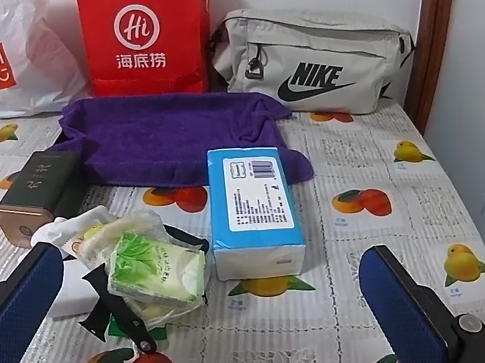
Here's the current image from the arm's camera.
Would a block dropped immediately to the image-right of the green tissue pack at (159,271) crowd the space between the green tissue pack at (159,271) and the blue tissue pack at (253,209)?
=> yes
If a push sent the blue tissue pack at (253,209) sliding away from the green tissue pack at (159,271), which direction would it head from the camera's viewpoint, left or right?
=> right
